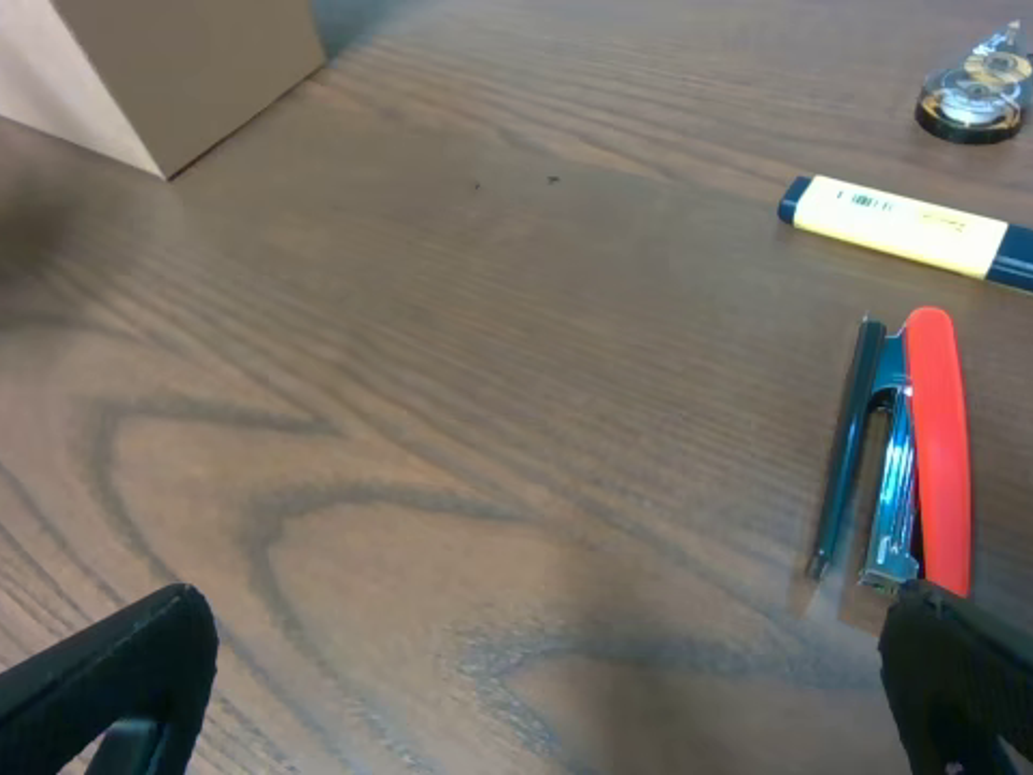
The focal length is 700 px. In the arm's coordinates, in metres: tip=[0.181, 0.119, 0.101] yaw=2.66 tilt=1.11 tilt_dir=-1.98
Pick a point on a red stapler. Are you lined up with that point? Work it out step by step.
Red stapler: at (920, 451)
Going straight down, the gripper lands: below the picture
Offset right in the picture ≈ 0.100 m
Offset up in the picture ≈ 0.083 m
Picture right, in the arm's axes = (cos(yaw), sin(yaw)) = (cos(2.66), sin(2.66)) = (-0.886, 0.463)
Picture up, in the arm's axes = (-sin(yaw), cos(yaw)) = (-0.463, -0.886)
Move = offset right * picture right + offset up * picture up = 0.100 * (-0.886, 0.463) + 0.083 * (-0.463, -0.886) = (-0.127, -0.027) m
Goal = tip + move = (0.181, 0.119) + (-0.127, -0.027) = (0.054, 0.092) m
Distance to move = sqrt((-0.127)^2 + (-0.027)^2) = 0.130 m
Lined up (within 0.02 m)? 0.130 >= 0.02, so no
